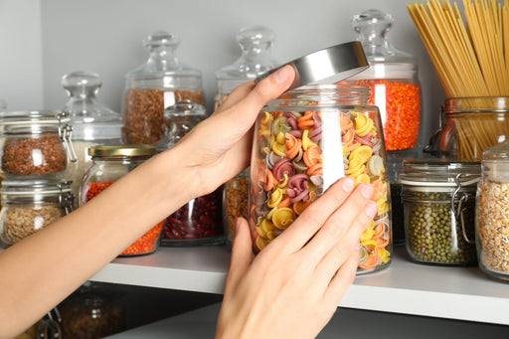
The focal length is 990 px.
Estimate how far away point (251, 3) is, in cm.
139.3
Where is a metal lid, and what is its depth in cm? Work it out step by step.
Position in the image: (326, 65)
Edge pixels: (255, 82), (365, 56)
Span in the image = √((365 − 255)² + (82 − 56)²) = 113 px
Actual span ≈ 10.9 cm
Depth = focal length × actual span ÷ span in the image = 990 × 10.9 ÷ 113 = 95.5 cm
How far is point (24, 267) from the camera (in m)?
1.03
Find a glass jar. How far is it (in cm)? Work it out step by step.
Position in the image: (317, 162)
Edge pixels: (303, 86), (359, 271)
Span in the image = √((359 − 303)² + (271 − 86)²) = 193 px
Actual span ≈ 19.3 cm
Depth = focal length × actual span ÷ span in the image = 990 × 19.3 ÷ 193 = 99.0 cm
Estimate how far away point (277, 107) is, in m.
1.01
